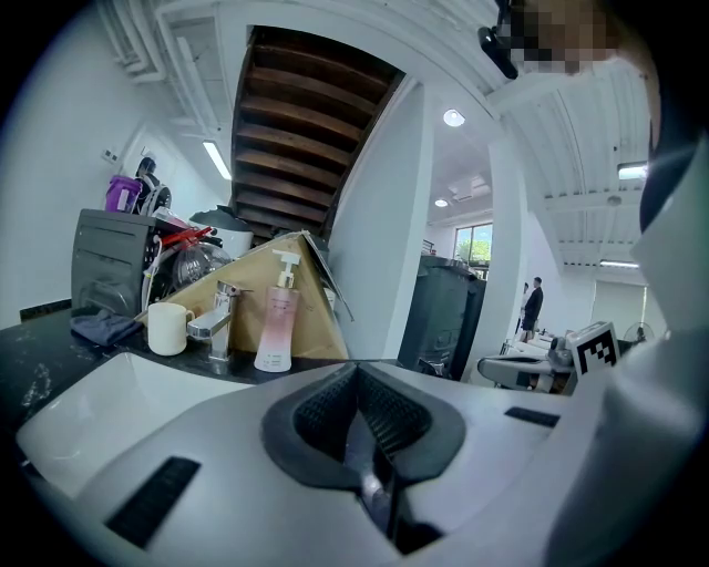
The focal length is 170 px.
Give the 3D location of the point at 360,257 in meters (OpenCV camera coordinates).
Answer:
(0.043, -0.194, 1.249)

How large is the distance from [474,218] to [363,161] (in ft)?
13.822

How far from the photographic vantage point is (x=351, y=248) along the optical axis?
1482 millimetres

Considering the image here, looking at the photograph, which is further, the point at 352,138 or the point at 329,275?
the point at 352,138

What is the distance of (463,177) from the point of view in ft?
10.149

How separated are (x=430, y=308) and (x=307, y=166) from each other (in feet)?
5.957

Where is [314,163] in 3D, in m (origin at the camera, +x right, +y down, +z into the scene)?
(-0.440, -1.299, 1.558)

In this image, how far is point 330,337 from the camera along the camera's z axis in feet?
1.428

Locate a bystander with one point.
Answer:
(533, 306)

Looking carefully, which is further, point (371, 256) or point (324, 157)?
point (324, 157)

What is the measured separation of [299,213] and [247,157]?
89.5cm

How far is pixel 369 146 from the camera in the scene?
1585mm

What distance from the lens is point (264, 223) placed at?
202.3 centimetres

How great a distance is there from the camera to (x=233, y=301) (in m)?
0.302

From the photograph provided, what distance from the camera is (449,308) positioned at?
0.966m

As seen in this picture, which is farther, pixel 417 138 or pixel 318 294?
pixel 417 138

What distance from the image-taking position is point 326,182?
1674mm

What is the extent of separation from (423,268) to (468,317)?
0.713m
